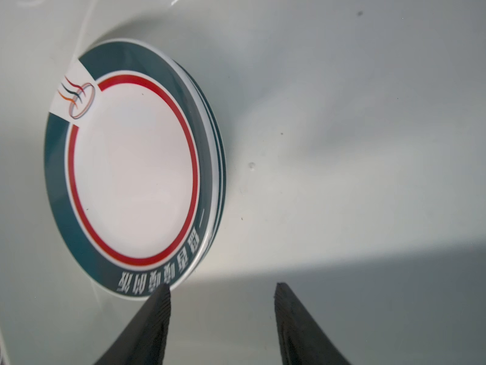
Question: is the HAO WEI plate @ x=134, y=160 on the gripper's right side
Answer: nope

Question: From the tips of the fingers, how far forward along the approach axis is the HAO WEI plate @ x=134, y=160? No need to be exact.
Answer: 10 cm

